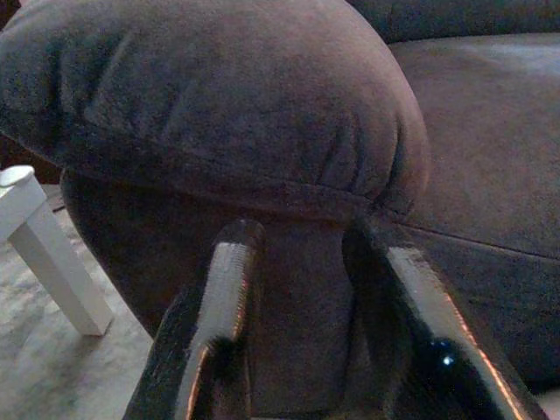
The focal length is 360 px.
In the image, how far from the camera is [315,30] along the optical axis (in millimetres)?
178

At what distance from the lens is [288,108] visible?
0.544 ft

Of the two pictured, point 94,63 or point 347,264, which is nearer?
point 347,264

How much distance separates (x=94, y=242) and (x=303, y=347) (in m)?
0.207

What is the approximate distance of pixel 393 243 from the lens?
76 millimetres

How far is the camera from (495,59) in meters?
0.424

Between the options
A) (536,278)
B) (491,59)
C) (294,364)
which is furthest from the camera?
(491,59)

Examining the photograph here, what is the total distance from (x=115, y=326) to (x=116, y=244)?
518 millimetres

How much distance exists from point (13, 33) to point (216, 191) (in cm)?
11.5

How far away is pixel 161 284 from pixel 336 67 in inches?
8.79

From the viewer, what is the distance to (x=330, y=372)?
0.374m

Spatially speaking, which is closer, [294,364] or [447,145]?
[447,145]

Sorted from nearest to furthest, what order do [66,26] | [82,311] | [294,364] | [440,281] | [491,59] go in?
[440,281], [66,26], [294,364], [491,59], [82,311]

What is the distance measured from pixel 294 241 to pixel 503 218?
0.508ft

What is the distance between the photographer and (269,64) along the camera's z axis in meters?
0.163

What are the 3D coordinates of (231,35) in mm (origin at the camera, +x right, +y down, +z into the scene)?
(-24, -78, 162)

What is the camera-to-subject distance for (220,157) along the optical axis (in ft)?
0.563

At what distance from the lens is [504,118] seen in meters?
0.317

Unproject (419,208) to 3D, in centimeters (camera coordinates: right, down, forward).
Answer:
(10.0, 0.2, 26.2)

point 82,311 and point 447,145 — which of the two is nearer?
point 447,145

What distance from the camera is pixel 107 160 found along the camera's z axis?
0.183 meters

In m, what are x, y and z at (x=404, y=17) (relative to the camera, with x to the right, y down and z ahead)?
(0.205, -0.319, 0.602)

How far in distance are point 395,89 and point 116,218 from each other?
204 millimetres
